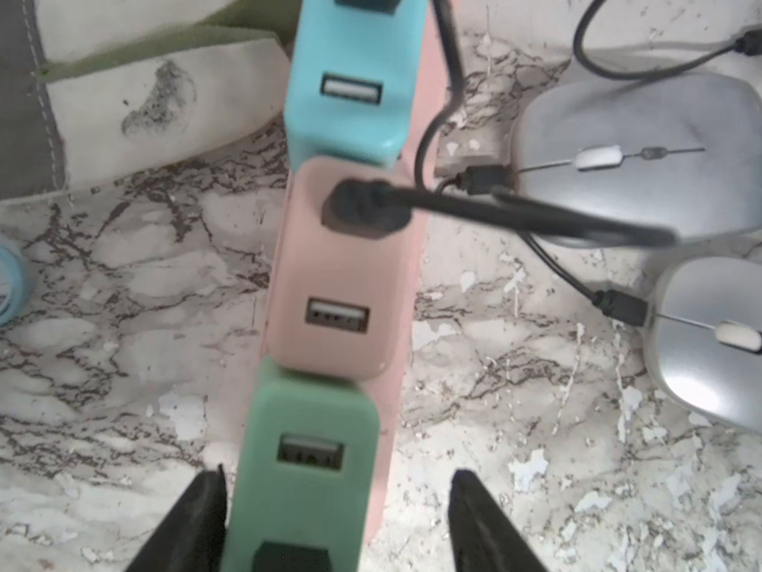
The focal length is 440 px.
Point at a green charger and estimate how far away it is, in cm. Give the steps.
Pixel: (306, 449)
Edge pixels: (236, 482), (367, 505)
Span in pixels = √((367 - 236)² + (505 - 482)²) = 133 px
Real span ≈ 2.5 cm
Depth = focal length · real span / span in pixels = 440 · 2.5 / 133 = 8.3 cm
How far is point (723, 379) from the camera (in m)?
0.15
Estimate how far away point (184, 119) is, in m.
0.15
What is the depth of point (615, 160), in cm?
15.1
